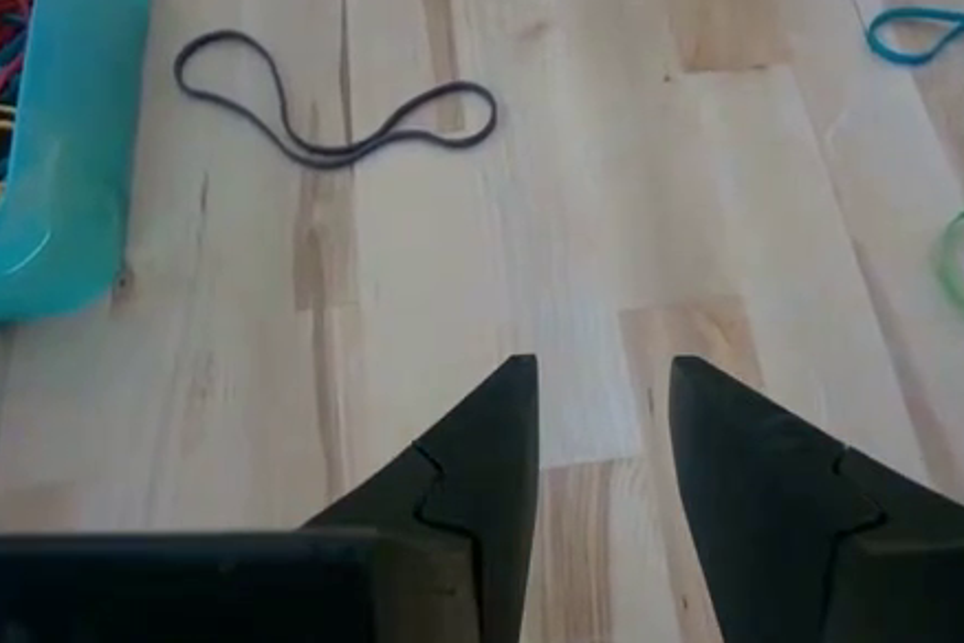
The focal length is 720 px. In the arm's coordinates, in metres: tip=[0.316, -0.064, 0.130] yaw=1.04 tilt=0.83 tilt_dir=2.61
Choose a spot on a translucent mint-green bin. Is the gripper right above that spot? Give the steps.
Translucent mint-green bin: at (34, 265)
Spot straight below the gripper: (576, 510)
Gap right in the image ~ -0.160 m
Gap up in the image ~ 0.061 m
Image right, in the arm's axes = (cos(yaw), sin(yaw)) = (cos(1.04), sin(1.04)) = (0.506, 0.862)
Image up, in the arm's axes = (-sin(yaw), cos(yaw)) = (-0.862, 0.506)
Move = gap right * image right + gap up * image up = -0.160 * (0.506, 0.862) + 0.061 * (-0.862, 0.506) = (-0.134, -0.107) m
New position = tip + move = (0.316, -0.064) + (-0.134, -0.107) = (0.182, -0.171) m
Distance to move = sqrt((-0.134)**2 + (-0.107)**2) = 0.171 m
Lined up (within 0.02 m)? 0.171 >= 0.02, so no
